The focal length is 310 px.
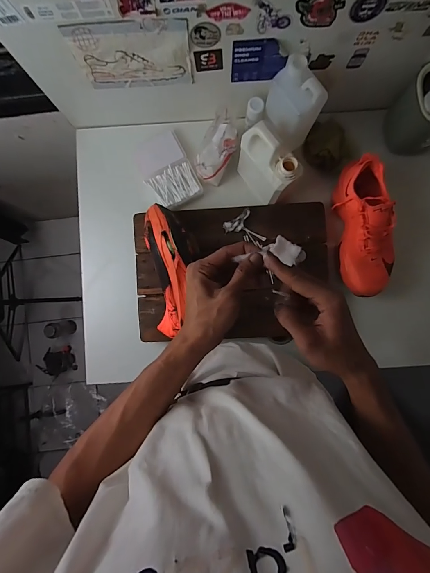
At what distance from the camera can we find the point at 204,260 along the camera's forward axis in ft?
1.217

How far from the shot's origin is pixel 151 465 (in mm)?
287

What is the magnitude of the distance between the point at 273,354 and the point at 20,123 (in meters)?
0.813

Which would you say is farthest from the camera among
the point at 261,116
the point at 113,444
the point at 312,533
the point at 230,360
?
the point at 261,116

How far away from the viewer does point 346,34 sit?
0.514 meters

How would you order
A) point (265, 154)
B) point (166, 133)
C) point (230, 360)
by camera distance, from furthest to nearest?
point (166, 133), point (265, 154), point (230, 360)

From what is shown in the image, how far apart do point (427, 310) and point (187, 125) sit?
712 mm

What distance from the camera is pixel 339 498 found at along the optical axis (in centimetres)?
22.9

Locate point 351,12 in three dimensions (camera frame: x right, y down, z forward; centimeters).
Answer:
(20.7, -41.4, 47.1)

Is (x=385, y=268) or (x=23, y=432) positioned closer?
(x=385, y=268)

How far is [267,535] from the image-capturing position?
20.7cm

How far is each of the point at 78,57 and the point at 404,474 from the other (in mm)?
745

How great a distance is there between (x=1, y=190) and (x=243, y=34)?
3.428 ft

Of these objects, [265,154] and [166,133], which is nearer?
[265,154]

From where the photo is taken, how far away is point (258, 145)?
572 millimetres

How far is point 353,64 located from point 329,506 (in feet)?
2.278

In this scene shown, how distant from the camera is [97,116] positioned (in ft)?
2.454

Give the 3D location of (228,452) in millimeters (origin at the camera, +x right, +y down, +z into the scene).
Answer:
(12, 150, 281)

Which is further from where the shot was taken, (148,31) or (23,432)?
(23,432)

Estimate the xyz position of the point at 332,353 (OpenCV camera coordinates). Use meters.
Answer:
(0.125, 0.071, 0.332)

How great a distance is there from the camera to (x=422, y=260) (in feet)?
2.352

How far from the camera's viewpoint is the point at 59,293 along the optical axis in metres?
1.529

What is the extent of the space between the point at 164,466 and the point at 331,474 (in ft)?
0.472
